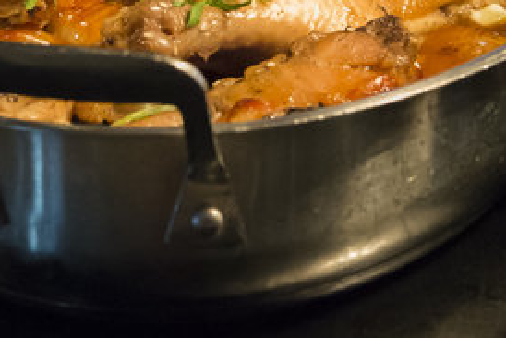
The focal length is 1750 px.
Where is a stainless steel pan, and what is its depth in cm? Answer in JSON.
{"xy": [198, 170], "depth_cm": 63.4}
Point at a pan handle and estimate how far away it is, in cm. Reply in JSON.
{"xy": [85, 82], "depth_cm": 61.8}
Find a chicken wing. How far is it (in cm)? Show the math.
Pixel: (244, 19)
Endpoints: (104, 37), (373, 0)
Apparent size = sqrt((373 - 104)^2 + (37 - 0)^2) = 272 px
Actual size ≈ 12.1 cm
Distance from the camera = focal length * actual size / apparent size = 1750 * 12.1 / 272 = 77.8 cm
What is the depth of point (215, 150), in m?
0.630
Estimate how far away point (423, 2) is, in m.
0.855
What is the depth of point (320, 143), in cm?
64.9
